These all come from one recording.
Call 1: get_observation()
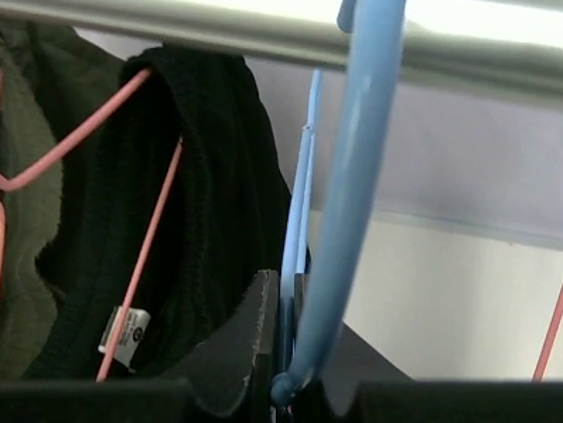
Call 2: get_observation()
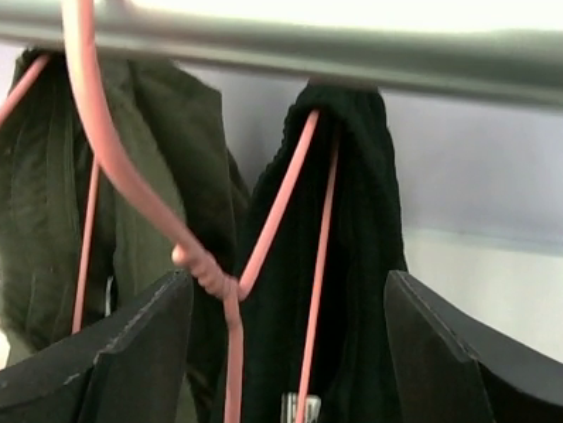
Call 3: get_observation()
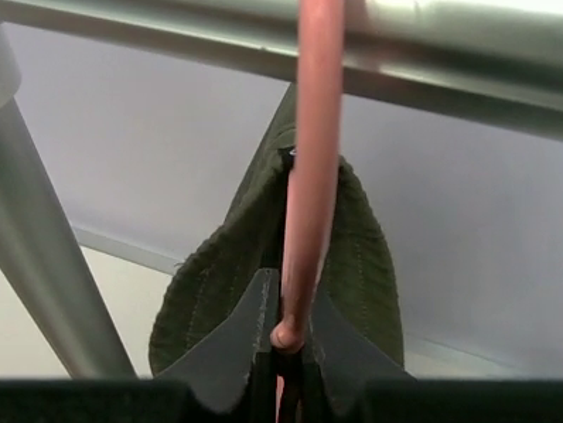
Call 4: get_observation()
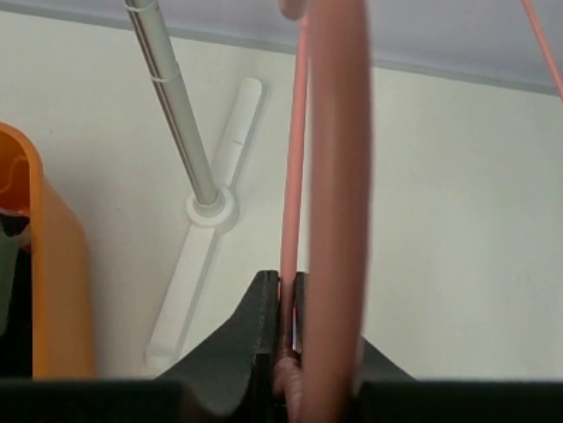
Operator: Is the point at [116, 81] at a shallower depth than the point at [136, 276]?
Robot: no
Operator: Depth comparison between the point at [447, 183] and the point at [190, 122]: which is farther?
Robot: the point at [447, 183]
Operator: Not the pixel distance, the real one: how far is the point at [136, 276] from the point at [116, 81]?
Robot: 29.4 cm
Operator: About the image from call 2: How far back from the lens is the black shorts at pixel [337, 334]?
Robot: 27.3 cm
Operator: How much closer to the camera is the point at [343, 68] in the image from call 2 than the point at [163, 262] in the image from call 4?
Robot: 55.4 cm
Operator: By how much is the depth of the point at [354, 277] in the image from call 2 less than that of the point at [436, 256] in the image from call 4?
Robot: 33.8 cm
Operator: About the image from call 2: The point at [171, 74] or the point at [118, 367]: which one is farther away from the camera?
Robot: the point at [171, 74]
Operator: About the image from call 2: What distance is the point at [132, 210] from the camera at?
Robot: 33.1 cm
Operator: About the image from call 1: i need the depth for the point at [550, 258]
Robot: 62.6 cm
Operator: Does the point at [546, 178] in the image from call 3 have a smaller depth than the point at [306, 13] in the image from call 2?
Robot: no
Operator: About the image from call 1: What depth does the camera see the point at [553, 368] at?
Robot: 55.7 cm
